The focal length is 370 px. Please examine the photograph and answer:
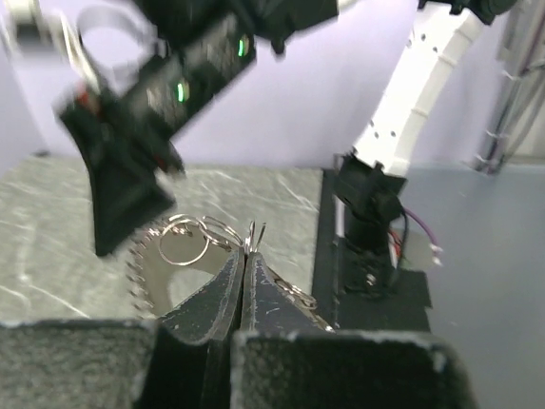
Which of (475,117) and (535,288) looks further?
(475,117)

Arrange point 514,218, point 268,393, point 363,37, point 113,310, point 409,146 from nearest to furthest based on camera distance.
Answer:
point 268,393
point 409,146
point 113,310
point 514,218
point 363,37

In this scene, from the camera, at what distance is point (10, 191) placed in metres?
0.750

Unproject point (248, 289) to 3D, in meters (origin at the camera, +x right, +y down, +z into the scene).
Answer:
(-0.007, 0.023, 0.102)

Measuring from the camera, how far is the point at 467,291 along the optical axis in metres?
0.502

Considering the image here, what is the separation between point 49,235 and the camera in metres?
0.631

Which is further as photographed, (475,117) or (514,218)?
(475,117)

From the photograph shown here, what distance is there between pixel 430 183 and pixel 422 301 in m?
0.309

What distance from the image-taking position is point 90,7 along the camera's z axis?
0.716m

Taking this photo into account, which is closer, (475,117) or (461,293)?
(461,293)

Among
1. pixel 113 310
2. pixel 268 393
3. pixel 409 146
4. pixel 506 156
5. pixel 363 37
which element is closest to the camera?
pixel 268 393

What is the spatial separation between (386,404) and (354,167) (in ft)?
1.572

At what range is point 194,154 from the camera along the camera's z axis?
87.0 cm

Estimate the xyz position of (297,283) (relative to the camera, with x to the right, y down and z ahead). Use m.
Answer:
(0.035, 0.113, 0.527)

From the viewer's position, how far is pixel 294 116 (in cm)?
78.6

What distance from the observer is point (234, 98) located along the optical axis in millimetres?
780

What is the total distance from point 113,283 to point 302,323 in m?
0.522

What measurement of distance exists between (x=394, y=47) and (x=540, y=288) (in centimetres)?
46.1

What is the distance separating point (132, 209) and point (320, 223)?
0.411 meters

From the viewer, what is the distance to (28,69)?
80.6 cm

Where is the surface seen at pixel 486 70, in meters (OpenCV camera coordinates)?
(0.388, -0.243, 0.687)

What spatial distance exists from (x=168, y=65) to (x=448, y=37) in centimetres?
30.4

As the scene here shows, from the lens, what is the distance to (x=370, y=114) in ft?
2.504
